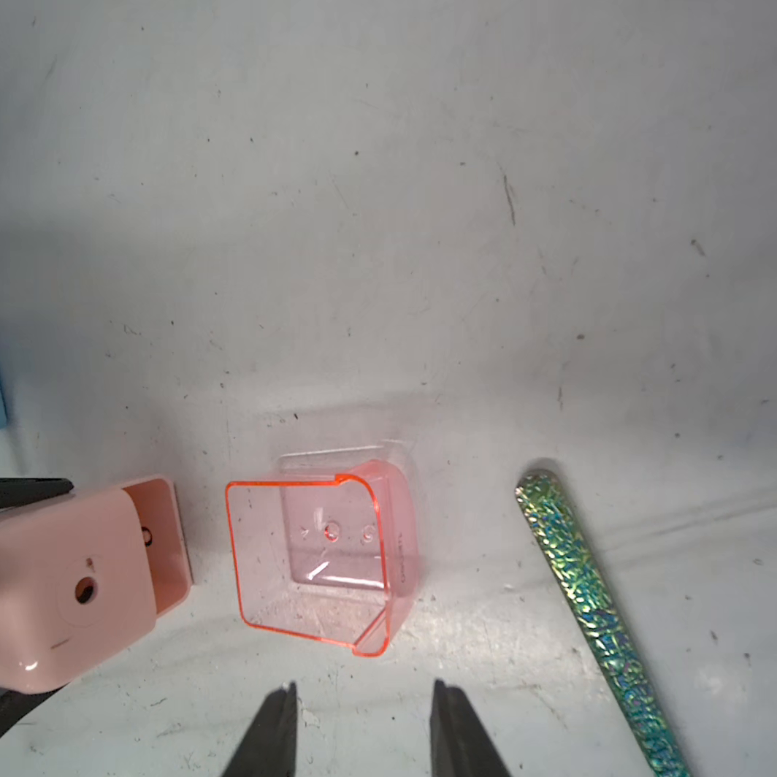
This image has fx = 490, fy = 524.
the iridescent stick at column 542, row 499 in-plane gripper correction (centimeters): right by 5, up by 0
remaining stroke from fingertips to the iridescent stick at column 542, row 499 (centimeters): 7
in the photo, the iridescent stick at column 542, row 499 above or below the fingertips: above
